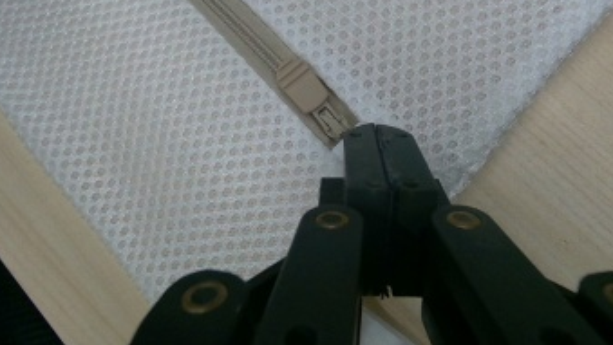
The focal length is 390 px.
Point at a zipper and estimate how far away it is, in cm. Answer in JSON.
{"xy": [286, 73], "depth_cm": 12.3}
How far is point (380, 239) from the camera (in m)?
0.071
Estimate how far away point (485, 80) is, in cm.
11.5
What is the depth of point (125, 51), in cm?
13.2
